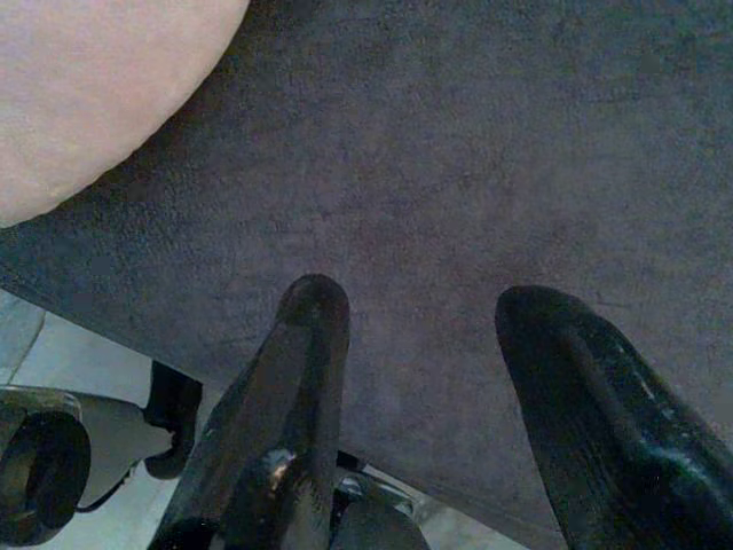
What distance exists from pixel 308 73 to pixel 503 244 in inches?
4.79

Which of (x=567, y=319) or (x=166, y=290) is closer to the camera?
(x=567, y=319)

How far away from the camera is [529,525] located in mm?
245

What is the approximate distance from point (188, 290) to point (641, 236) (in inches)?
8.91

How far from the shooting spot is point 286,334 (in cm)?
7.3

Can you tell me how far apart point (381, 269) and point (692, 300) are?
0.495 ft

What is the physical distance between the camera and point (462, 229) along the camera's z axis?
0.716 ft

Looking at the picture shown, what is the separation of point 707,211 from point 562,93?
0.089m

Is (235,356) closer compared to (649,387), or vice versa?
(649,387)

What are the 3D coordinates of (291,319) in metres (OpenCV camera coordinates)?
(-0.012, 0.009, 0.078)

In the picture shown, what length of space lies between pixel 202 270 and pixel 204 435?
190 millimetres

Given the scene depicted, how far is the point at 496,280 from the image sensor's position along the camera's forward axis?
22.1cm

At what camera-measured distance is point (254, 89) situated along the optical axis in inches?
8.60

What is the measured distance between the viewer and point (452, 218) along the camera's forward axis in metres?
0.218

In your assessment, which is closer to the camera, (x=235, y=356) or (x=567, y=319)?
(x=567, y=319)

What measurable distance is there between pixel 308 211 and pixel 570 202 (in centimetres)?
12.4

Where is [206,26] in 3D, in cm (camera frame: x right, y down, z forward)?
(-6.5, -9.9, 19.0)

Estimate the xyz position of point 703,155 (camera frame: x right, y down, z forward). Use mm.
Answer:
(159, -52, 215)

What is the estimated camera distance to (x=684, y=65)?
21.4 centimetres

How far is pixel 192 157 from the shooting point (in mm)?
225

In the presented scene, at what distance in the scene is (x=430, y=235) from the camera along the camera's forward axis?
22.0cm
